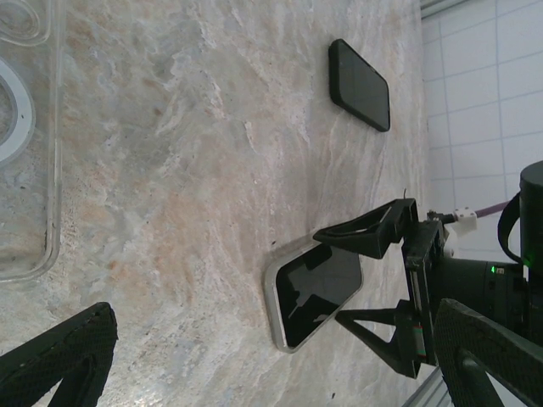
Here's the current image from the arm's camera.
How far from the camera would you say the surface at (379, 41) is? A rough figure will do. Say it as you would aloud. Four hundred seventy-nine millimetres.
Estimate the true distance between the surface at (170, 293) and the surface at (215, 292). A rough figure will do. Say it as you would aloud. Thirty-four millimetres.
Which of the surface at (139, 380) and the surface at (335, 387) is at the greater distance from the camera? The surface at (335, 387).
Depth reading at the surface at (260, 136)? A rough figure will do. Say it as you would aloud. Two hundred seventy millimetres.
